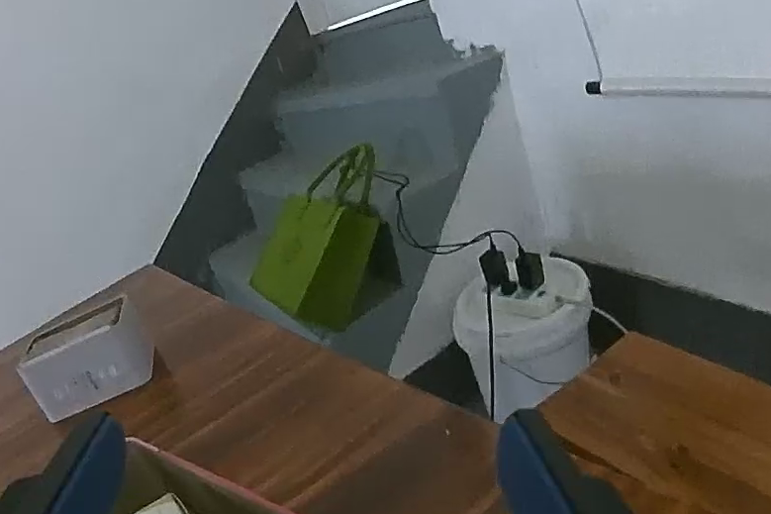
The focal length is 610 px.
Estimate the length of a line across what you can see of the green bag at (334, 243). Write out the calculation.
Real span ≈ 30.5 cm
Edges: (293, 196), (381, 297)
Span in the image = √((381 - 293)² + (297 - 196)²) = 134 px
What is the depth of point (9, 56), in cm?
165.3
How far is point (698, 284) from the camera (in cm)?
107.0
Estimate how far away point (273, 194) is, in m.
1.77
